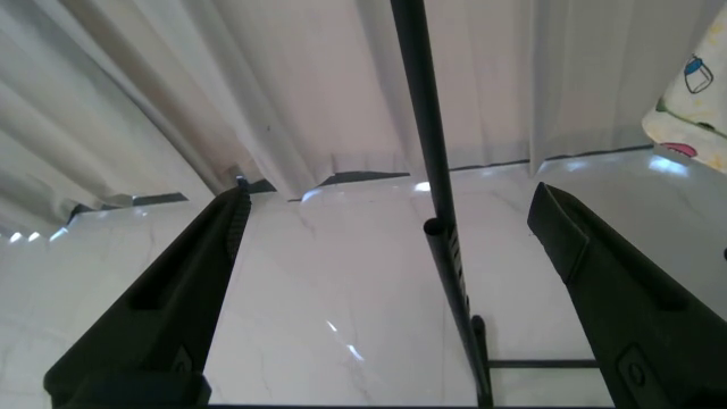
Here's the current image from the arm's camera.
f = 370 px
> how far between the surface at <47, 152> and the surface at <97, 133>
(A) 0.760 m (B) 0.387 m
B
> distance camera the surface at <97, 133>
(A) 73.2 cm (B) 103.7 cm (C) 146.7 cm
C
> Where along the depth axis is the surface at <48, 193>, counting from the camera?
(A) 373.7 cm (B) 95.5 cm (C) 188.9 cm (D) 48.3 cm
C
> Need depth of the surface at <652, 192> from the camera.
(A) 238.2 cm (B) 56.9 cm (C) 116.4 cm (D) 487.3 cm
C
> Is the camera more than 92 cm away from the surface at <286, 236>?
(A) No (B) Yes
B
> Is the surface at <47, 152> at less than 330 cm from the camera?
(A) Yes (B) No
A
